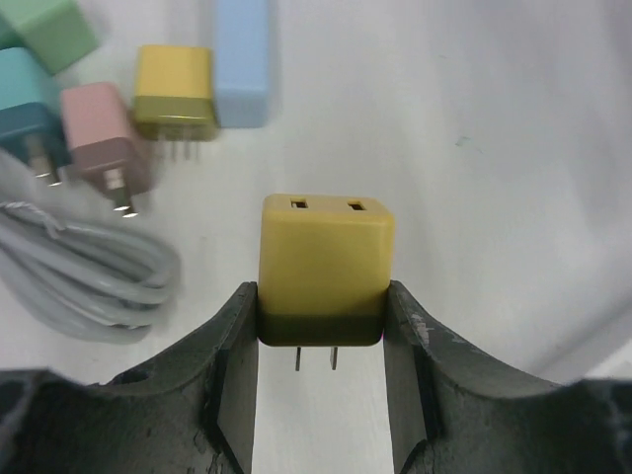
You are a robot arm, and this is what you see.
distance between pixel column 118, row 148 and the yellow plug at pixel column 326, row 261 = 130 millimetres
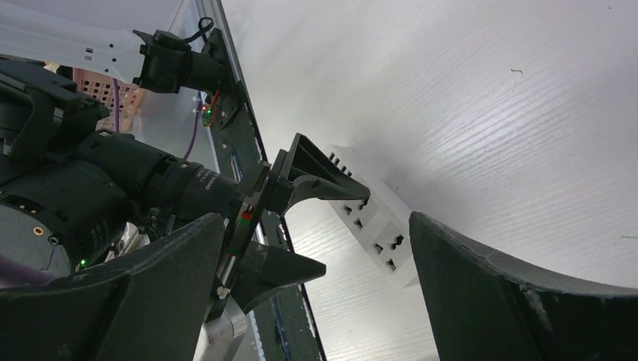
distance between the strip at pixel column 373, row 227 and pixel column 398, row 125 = 103 millimetres
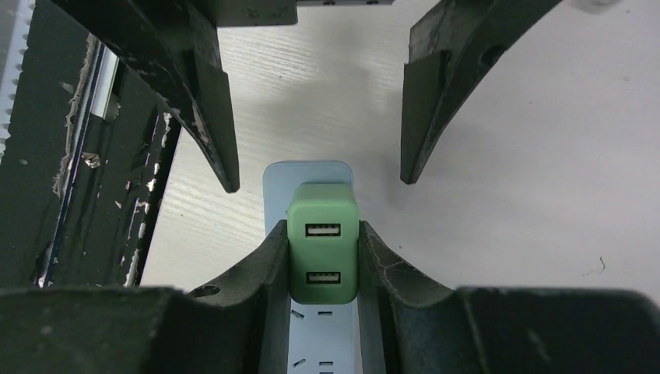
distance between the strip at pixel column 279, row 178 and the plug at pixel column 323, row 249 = 54 millimetres
